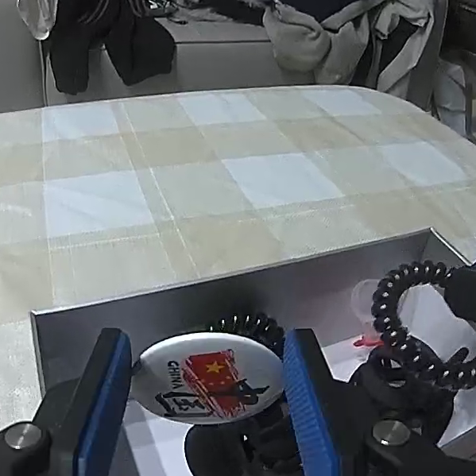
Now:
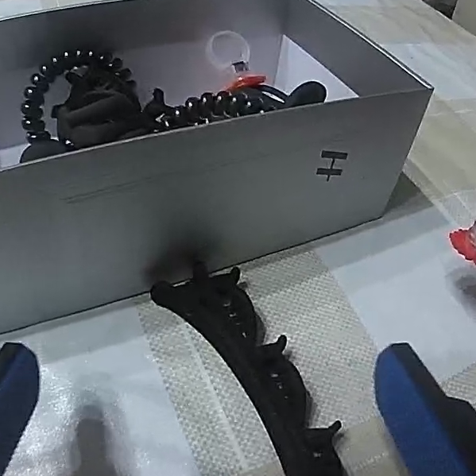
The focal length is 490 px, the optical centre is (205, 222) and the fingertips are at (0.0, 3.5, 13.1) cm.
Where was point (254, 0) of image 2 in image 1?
[395, 247]
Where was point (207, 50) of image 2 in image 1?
[351, 300]
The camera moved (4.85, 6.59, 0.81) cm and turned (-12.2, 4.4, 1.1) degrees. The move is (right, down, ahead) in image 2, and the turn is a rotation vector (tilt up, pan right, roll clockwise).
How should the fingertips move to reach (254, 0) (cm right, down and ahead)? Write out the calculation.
Same point in image 1: (395, 247)
Lens distortion: too large to triangulate
Estimated depth ≈ 20.7 cm
Right of the camera ≈ 2.2 cm
Down from the camera ≈ -10.1 cm
Offset = (right, down, depth) − fingertips = (2.2, -10.1, 20.7) − (0.0, 3.5, 13.1) = (2.2, -13.6, 7.6) cm
Between the fingers? no
